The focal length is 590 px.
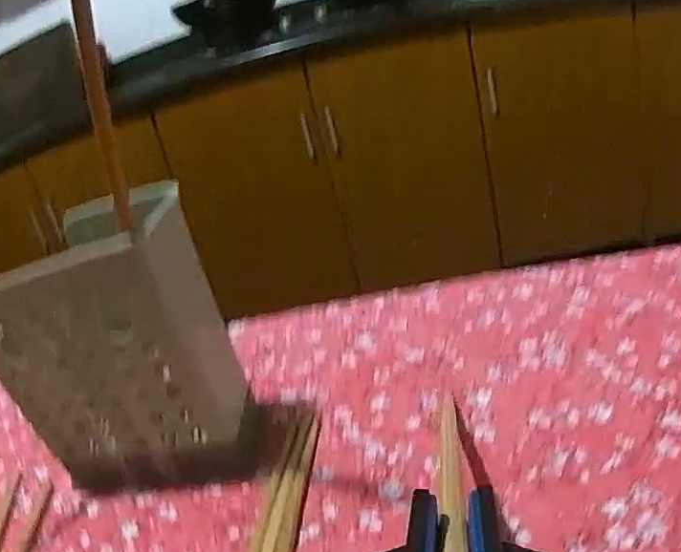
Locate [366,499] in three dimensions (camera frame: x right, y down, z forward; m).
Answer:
(0.010, 0.103, 0.259)

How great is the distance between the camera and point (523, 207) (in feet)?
4.708

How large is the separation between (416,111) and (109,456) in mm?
1166

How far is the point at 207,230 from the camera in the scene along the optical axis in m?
1.454

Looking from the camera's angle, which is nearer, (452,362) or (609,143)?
(452,362)

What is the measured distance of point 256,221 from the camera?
1.446m

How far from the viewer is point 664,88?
1.266 meters

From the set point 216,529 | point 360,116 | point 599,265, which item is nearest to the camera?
point 216,529

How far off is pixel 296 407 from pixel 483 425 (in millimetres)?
109

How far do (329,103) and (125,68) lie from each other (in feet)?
2.840

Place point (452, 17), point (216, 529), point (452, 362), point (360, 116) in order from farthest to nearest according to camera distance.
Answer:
point (360, 116), point (452, 17), point (452, 362), point (216, 529)

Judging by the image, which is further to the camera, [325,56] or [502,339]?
[325,56]

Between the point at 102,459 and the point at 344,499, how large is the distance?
0.468ft

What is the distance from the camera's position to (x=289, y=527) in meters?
0.252

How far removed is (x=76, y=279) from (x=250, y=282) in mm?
1290

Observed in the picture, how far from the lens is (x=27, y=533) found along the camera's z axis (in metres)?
0.294

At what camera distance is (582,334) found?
0.324 metres

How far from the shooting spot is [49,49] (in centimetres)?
170.3

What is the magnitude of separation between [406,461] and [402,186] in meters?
1.182

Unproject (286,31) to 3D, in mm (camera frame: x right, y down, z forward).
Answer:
(-154, -610, 1389)

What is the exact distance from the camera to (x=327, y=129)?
1342 mm

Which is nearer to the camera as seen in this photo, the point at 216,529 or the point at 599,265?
the point at 216,529

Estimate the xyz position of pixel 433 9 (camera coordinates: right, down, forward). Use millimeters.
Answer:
(190, -628, 1269)
